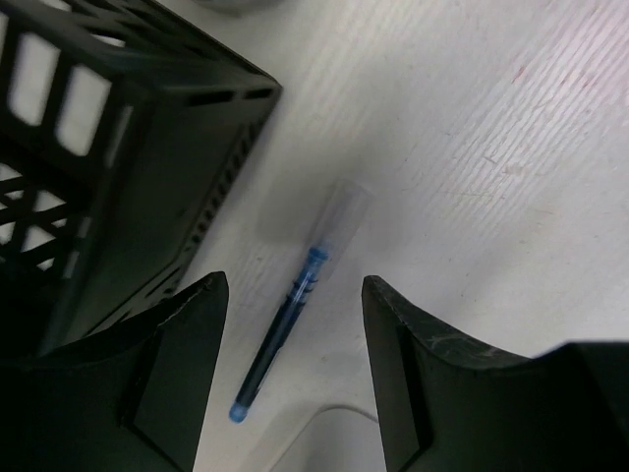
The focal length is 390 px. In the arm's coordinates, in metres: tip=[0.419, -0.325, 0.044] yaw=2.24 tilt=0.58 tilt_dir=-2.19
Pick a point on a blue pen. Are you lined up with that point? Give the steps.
Blue pen: pixel (285, 334)
Going straight down, the gripper lands at: (302, 266)
Gap right in the image ≈ -0.009 m
Gap up in the image ≈ -0.037 m
Image right, in the arm's axes = (cos(yaw), sin(yaw)) = (cos(2.24), sin(2.24)) = (-0.620, 0.784)
Image up, in the arm's axes = (-sin(yaw), cos(yaw)) = (-0.784, -0.620)
Move = gap right · image right + gap up · image up = -0.009 · (-0.620, 0.784) + (-0.037) · (-0.784, -0.620) = (0.035, 0.016) m
Goal = tip + move = (0.419, -0.325) + (0.035, 0.016) = (0.454, -0.309) m
Length of the move = √(0.035² + 0.016²) = 0.038 m
Lined up (within 0.02 m)? 0.038 ≥ 0.02, so no
